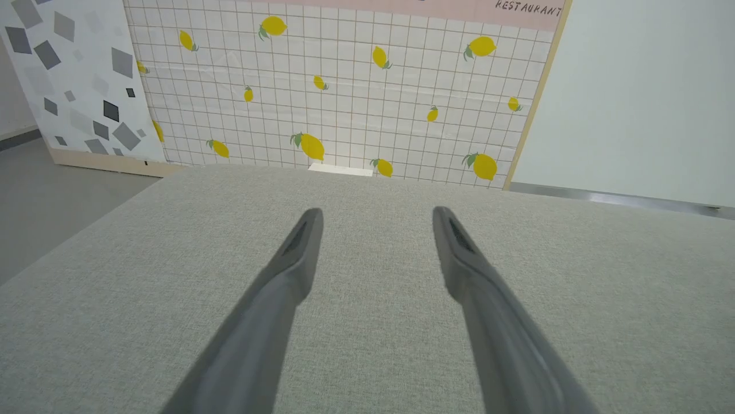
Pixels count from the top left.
pixel [277, 177] distance from viewpoint (inches): 17.5
pixel [585, 117] camera distance (inches): 40.2
pixel [239, 170] depth value (inches): 18.5
camera depth of pixel [486, 94] (inches): 33.2
pixel [660, 257] vs pixel [100, 312] nearer: pixel [100, 312]
pixel [573, 158] camera distance (inches): 43.5
